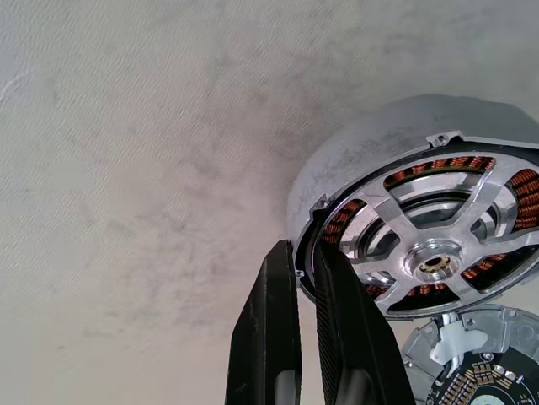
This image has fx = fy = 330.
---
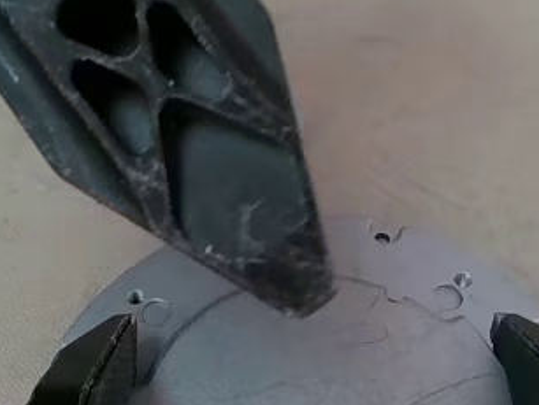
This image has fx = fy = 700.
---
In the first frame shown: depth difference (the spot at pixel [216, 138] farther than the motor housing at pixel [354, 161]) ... 0.046 metres
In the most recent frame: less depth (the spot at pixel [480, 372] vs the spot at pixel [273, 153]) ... the spot at pixel [273, 153]
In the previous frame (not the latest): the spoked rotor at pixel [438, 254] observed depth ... 0.090 metres
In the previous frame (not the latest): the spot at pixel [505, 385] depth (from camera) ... 0.113 metres
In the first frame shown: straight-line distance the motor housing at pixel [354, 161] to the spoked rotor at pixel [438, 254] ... 0.036 metres
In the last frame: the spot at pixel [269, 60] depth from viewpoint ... 0.069 metres
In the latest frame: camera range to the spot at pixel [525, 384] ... 0.093 metres
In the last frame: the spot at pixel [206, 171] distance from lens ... 0.071 metres
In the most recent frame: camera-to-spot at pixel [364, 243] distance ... 0.114 metres
